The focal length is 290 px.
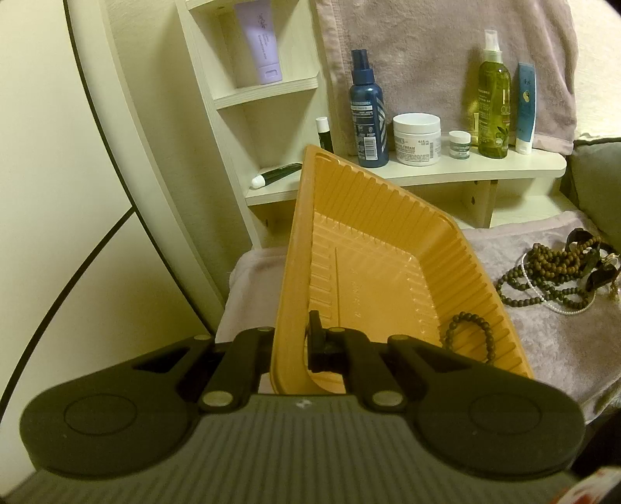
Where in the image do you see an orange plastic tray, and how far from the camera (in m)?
(368,271), 0.277 m

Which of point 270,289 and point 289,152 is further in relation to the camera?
point 289,152

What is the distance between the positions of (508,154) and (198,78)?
414mm

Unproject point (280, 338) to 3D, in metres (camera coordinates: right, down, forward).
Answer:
(-0.009, 0.034, 0.102)

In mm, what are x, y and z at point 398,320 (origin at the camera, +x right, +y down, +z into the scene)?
(85, 67, 242)

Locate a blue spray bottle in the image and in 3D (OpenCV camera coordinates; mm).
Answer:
[368, 113], at (75, -154, 302)

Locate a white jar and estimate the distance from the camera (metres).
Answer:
(417, 140), 0.307 metres

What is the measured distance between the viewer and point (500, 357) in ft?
0.586

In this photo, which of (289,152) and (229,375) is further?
(289,152)

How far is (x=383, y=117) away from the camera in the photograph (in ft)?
1.014

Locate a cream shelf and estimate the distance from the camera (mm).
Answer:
(446, 173), 307 mm

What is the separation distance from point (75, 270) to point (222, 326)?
21.6 cm

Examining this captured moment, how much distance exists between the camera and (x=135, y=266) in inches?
16.13

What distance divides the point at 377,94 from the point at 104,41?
394 mm

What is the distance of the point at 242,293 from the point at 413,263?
0.702 feet

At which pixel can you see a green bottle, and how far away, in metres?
(493, 105), 0.277 metres

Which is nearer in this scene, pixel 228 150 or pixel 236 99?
pixel 236 99

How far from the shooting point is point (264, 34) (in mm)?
258

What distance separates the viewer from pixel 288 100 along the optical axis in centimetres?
35.7

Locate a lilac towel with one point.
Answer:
[562,341]

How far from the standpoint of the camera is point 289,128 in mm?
382

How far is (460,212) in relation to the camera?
39.1cm

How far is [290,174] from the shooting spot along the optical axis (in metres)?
0.376
